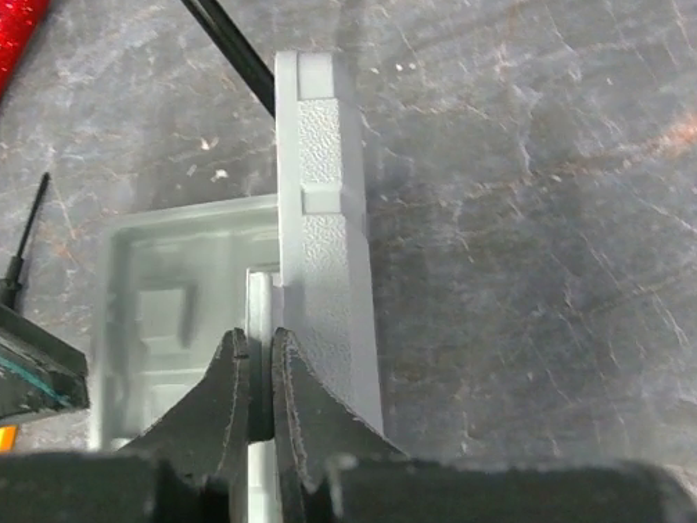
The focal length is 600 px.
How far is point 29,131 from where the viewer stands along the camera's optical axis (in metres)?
0.43

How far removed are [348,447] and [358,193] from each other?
0.349 feet

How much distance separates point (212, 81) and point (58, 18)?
18.3 centimetres

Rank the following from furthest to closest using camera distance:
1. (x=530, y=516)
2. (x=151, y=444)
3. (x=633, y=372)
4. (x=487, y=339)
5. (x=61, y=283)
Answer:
(x=61, y=283)
(x=487, y=339)
(x=633, y=372)
(x=151, y=444)
(x=530, y=516)

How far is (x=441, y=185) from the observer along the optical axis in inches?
11.79

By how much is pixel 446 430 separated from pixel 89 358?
0.22 meters

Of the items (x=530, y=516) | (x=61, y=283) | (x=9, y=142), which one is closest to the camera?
(x=530, y=516)

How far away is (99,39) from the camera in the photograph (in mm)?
426

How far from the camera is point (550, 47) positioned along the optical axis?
0.967 ft

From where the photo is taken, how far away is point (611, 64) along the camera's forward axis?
28.3 cm

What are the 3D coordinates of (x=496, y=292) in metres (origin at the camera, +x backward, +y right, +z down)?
(-0.278, 0.065, 0.014)

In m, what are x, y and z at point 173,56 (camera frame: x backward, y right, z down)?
(-0.391, -0.117, -0.137)

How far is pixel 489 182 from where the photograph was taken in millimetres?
291

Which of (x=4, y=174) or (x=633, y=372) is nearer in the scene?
(x=633, y=372)

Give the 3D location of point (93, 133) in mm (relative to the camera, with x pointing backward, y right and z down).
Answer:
(-406, -181, -91)

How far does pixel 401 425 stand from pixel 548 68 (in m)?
0.18

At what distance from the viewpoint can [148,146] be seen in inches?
15.04

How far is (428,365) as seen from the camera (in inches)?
11.07

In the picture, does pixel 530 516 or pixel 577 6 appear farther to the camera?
pixel 577 6

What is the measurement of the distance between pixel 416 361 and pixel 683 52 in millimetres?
174

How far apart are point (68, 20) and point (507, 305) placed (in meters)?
0.40

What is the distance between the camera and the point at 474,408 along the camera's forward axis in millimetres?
269

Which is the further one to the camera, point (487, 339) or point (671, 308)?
point (487, 339)
